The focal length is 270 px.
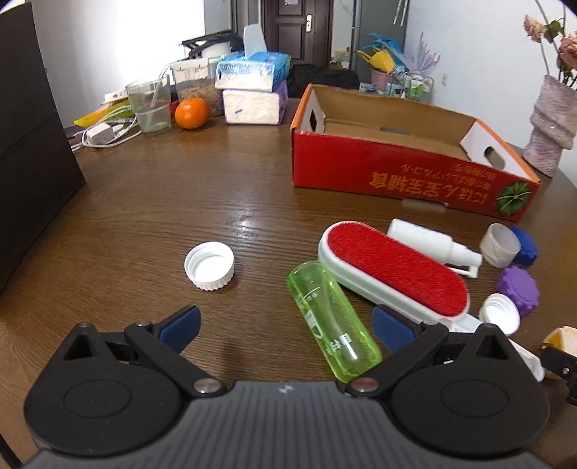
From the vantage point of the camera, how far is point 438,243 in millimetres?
210

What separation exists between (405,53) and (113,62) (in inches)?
125.44

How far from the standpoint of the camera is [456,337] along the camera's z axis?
3.26 inches

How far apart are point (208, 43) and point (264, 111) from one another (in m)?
0.189

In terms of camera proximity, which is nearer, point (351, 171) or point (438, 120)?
point (351, 171)

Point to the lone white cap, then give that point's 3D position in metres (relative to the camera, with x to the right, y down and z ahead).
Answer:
(209, 266), at (-0.062, 0.020, 0.209)

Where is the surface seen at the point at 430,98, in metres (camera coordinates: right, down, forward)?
(1.084, -1.076, 1.628)

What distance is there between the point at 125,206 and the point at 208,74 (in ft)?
0.984

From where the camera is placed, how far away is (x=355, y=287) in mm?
192

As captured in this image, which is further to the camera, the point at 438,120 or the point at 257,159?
the point at 438,120

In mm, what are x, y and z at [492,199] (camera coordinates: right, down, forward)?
(254, -51, 261)

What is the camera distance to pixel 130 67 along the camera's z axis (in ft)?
7.001

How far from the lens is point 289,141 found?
39.1 cm

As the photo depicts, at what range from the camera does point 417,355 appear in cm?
7.1

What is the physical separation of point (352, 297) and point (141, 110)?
462 mm

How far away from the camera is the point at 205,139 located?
404mm

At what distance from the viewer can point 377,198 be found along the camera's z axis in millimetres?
295

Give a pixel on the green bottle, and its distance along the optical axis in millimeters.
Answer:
(334, 322), 160 millimeters
